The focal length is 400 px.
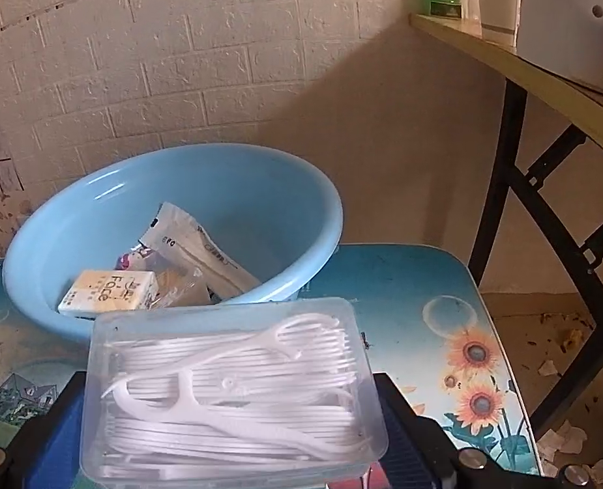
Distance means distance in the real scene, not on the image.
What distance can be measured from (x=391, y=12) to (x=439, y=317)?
0.553 meters

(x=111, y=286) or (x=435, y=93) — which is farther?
(x=435, y=93)

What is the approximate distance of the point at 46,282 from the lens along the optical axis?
267mm

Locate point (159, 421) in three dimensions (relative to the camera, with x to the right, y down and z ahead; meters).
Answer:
(-0.036, 0.047, 0.092)

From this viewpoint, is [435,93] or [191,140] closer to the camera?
[435,93]

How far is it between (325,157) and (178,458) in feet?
2.433

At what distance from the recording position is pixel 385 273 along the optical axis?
37.0 cm

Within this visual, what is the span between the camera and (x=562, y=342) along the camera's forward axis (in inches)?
37.75

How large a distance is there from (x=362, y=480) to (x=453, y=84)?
702 millimetres

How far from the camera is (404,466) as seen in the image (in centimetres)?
8.3

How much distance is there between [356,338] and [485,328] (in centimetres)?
24.4

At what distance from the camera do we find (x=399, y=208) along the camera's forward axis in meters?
0.855

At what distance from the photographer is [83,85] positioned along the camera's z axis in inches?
26.66

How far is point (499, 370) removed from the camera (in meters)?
0.275

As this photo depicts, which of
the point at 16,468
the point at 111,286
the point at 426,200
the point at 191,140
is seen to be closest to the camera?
the point at 16,468

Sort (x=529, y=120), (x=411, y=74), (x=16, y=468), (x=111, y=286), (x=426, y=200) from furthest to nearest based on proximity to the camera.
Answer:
1. (x=426, y=200)
2. (x=411, y=74)
3. (x=529, y=120)
4. (x=111, y=286)
5. (x=16, y=468)

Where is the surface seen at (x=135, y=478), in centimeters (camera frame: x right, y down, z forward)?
(-4.0, 5.9, 8.1)

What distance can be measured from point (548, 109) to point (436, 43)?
0.233m

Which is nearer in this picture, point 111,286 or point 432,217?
point 111,286

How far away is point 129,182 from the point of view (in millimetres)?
374

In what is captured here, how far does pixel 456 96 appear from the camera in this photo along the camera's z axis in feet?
2.296

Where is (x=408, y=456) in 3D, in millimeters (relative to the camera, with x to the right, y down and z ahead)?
(27, 49, 82)

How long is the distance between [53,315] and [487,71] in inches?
31.07
